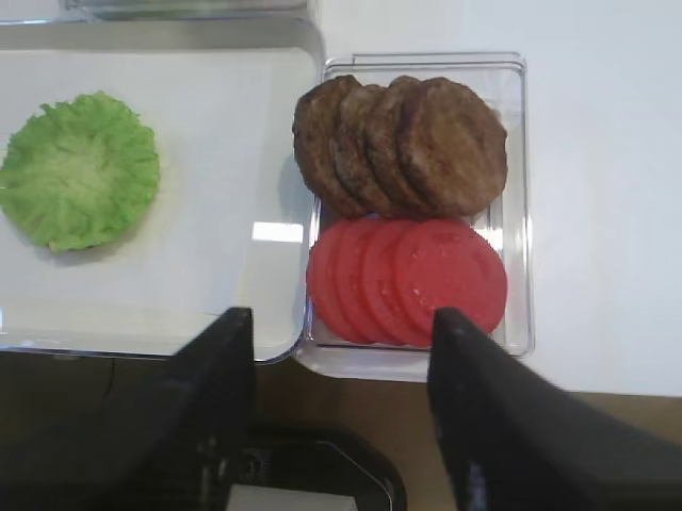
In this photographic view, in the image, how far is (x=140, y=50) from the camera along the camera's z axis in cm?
42.5

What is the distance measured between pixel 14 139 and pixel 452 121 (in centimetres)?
31.8

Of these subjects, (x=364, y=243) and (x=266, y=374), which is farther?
(x=266, y=374)

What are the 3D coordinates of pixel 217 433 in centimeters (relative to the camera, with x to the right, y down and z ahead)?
(-2.2, 3.4, 9.2)

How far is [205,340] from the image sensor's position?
0.099m

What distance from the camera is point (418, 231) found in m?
0.331

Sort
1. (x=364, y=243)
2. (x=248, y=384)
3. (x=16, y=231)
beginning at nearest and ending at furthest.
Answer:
(x=248, y=384) → (x=364, y=243) → (x=16, y=231)

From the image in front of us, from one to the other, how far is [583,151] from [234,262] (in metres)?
0.259

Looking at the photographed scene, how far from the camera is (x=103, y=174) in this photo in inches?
14.93

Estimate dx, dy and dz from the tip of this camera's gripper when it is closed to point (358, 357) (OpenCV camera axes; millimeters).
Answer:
(10, 54, 229)

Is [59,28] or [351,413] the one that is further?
[351,413]

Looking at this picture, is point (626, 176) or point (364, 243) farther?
point (626, 176)

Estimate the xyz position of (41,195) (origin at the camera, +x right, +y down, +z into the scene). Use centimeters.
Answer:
(-21.9, -3.2, 37.9)

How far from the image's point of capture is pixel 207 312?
1.203 ft

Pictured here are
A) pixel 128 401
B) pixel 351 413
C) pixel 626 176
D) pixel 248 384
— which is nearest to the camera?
pixel 128 401

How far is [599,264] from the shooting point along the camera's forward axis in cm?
34.9

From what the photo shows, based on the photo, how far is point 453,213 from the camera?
0.331 m

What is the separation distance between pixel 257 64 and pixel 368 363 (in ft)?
0.801

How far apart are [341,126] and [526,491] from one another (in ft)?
0.906

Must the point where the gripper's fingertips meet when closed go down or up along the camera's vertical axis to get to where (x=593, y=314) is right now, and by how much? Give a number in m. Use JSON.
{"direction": "down", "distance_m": 0.024}

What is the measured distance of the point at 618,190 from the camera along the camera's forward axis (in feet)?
1.180

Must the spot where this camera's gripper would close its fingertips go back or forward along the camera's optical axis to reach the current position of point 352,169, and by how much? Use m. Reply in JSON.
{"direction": "forward", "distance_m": 0.192}

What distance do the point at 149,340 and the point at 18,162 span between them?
16.7 centimetres

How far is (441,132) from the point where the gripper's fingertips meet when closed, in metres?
0.234

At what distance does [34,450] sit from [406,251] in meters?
0.274

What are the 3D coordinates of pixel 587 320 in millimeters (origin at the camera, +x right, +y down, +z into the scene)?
(159, 53, 342)

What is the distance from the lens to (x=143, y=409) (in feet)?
0.242
